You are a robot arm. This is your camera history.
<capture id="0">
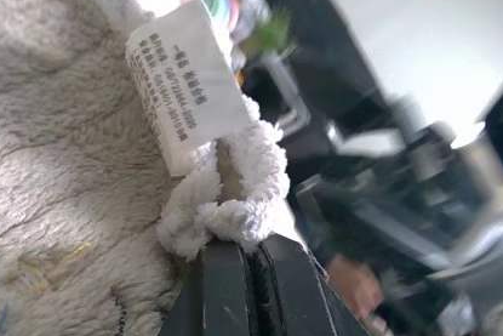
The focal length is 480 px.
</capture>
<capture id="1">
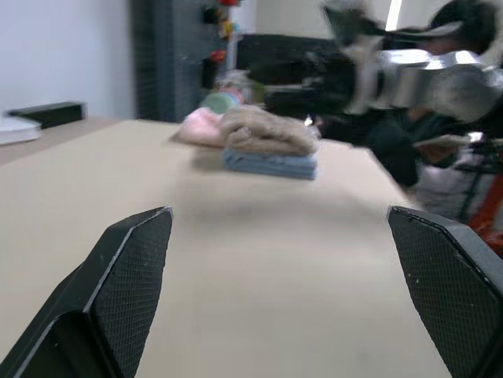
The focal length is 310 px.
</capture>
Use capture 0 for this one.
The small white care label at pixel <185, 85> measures 0.021 meters across.
